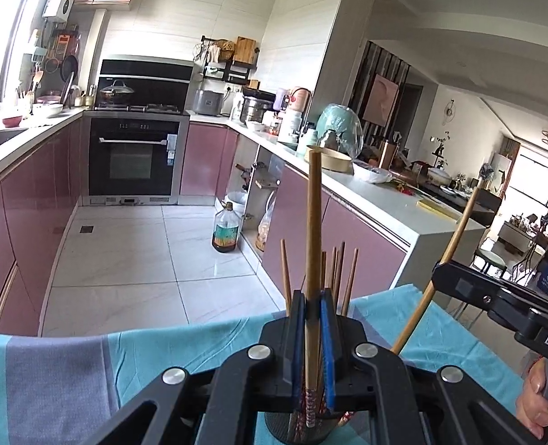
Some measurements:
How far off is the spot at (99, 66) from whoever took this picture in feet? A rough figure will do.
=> About 6 feet
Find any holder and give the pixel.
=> (298, 431)
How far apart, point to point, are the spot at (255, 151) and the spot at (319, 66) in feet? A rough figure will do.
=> About 2 feet
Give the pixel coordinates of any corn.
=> Corn not visible
